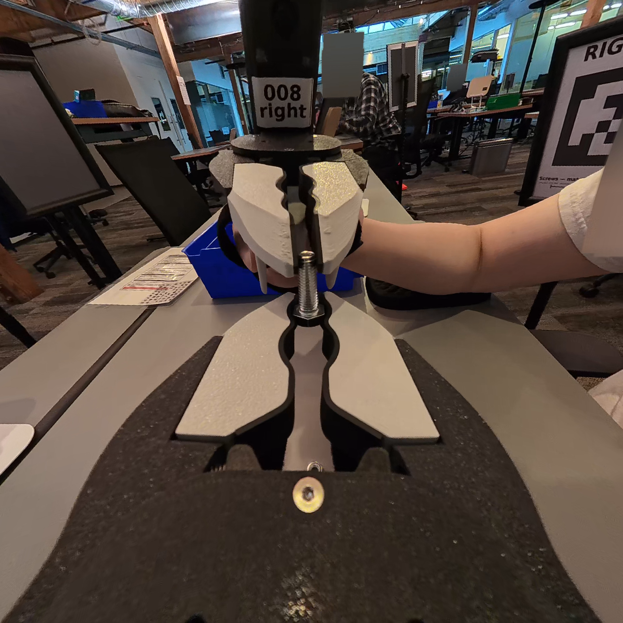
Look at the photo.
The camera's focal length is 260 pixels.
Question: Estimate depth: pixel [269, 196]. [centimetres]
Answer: 11.7 cm

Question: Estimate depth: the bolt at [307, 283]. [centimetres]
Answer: 10.3 cm

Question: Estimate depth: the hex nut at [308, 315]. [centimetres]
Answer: 10.9 cm

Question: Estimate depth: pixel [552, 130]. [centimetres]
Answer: 55.5 cm

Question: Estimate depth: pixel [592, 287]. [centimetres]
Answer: 141.4 cm

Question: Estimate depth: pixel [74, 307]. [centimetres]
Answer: 207.2 cm

